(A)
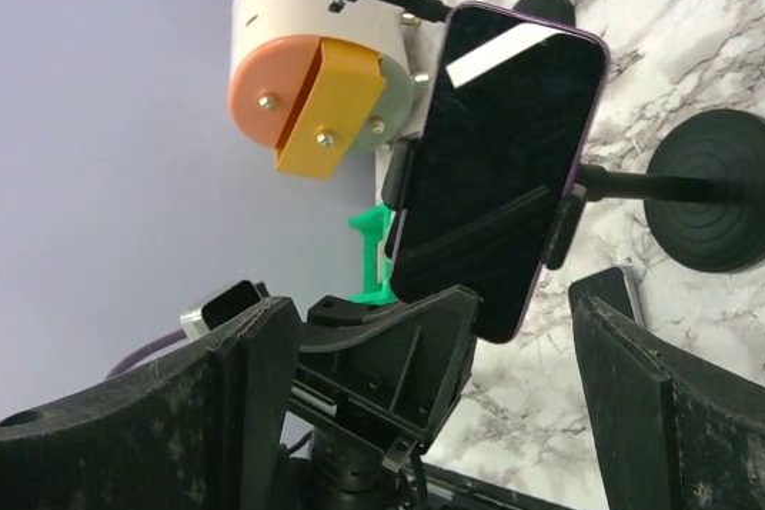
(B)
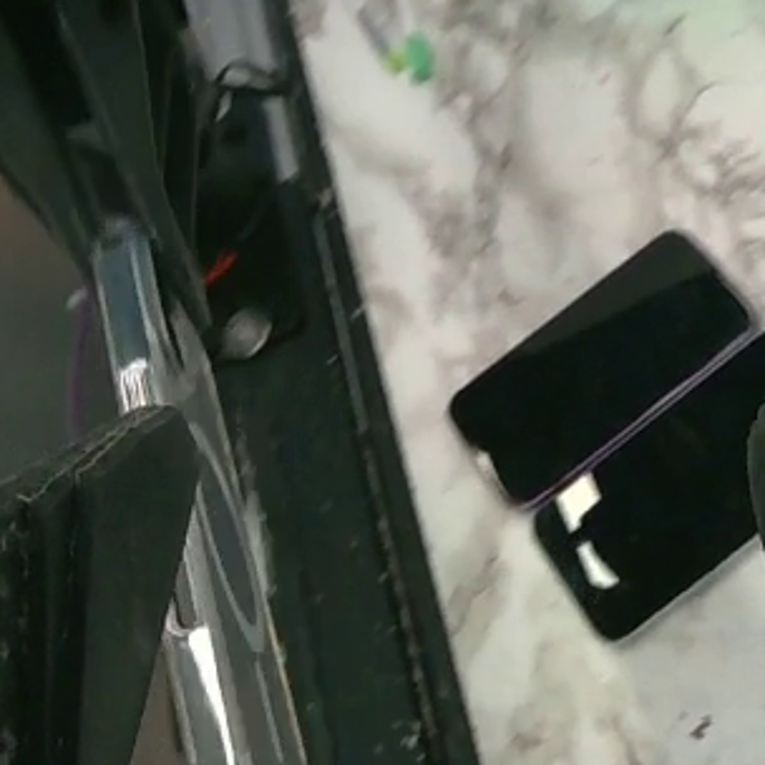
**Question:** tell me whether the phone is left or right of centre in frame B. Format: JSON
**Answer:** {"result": "right"}

